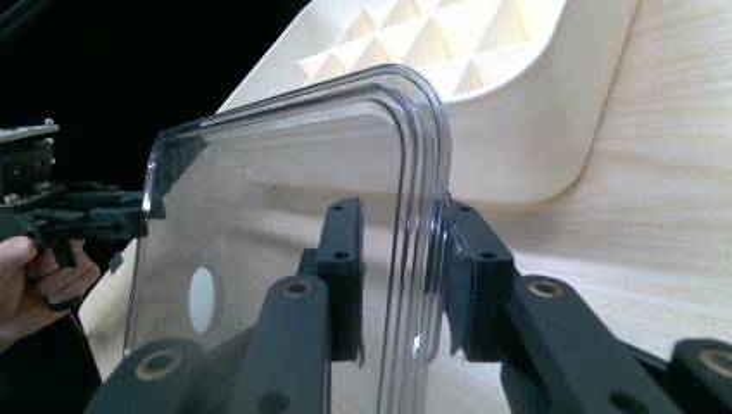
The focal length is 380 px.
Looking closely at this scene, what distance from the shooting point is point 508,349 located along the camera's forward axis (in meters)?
0.07

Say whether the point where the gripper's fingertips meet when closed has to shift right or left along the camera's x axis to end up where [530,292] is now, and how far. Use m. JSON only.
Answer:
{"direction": "right", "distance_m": 0.022}

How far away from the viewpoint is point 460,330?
0.273 feet

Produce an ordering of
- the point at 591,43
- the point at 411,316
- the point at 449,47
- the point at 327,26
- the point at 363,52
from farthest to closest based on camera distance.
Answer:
the point at 327,26, the point at 363,52, the point at 449,47, the point at 591,43, the point at 411,316

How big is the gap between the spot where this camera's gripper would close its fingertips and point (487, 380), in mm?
80

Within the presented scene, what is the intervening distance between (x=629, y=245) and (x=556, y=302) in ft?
0.34

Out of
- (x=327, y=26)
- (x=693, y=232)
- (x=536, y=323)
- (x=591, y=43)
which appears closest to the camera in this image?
(x=536, y=323)

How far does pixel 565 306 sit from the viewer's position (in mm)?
66

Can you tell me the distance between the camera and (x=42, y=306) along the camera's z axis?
0.31 metres

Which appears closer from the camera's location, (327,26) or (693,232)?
(693,232)

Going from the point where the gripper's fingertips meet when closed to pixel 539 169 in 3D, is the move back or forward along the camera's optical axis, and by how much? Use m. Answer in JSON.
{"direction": "forward", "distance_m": 0.048}

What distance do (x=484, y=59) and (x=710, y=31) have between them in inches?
4.23

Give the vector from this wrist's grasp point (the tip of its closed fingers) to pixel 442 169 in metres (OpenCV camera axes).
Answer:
(0.015, -0.018, 0.004)

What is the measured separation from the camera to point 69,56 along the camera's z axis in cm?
103.3

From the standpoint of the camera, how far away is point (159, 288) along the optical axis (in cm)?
30.0

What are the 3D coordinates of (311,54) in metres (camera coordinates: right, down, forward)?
(-0.056, -0.158, 0.389)

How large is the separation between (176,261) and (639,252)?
30.2 cm

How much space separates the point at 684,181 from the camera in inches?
5.85

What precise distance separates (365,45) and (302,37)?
0.10 m

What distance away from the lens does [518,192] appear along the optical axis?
0.18m

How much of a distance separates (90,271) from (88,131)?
97.9 centimetres

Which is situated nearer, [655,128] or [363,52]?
[655,128]

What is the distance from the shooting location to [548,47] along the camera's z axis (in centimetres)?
12.6

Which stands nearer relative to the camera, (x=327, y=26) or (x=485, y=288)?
(x=485, y=288)

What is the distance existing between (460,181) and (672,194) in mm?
85

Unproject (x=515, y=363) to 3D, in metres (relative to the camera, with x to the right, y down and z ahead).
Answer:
(0.028, 0.030, 0.071)

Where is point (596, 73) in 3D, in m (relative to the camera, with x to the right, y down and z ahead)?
(0.106, -0.061, 0.171)
